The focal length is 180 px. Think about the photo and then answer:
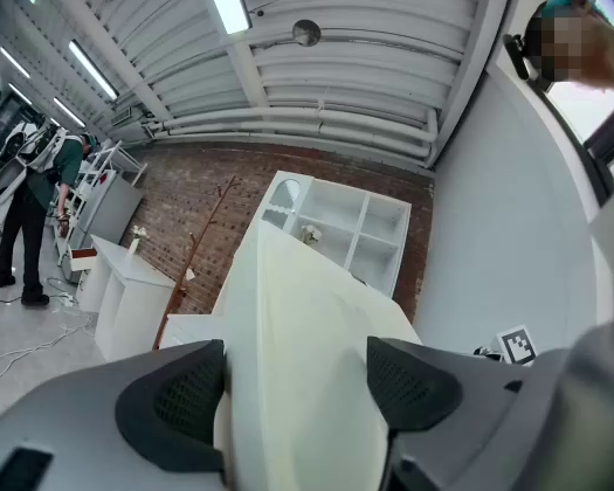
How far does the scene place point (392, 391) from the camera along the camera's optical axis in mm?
63

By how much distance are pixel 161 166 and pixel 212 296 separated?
239.7cm

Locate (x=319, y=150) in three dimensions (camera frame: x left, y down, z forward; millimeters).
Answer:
(-148, -1038, 1801)

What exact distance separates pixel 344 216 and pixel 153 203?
2.477 m

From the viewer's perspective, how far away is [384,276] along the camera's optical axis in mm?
1169

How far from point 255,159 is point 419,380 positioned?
2.190 metres

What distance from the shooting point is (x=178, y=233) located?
1.680m

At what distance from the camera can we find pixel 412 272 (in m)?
1.282

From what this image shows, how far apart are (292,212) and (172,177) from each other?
212.3 centimetres

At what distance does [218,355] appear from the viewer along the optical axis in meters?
0.069

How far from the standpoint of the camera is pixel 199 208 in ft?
5.730

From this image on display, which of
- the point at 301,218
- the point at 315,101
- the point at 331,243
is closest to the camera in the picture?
the point at 301,218

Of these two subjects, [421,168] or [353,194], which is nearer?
[353,194]

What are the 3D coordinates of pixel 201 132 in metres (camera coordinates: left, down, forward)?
(1.431, -1.589, 1.983)

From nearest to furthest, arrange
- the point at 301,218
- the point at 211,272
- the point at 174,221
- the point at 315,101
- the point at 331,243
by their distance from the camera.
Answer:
the point at 301,218, the point at 331,243, the point at 211,272, the point at 315,101, the point at 174,221

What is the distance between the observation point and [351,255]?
105.9 centimetres

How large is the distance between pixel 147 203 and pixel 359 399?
9.922 ft

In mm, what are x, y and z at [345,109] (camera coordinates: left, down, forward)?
(-416, -1413, 1574)

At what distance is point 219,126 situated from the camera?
71.22 inches

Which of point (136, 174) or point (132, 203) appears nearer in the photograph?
point (132, 203)

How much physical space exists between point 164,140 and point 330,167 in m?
3.230

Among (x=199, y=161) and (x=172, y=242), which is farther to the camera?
(x=199, y=161)

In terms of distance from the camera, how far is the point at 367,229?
1357 millimetres
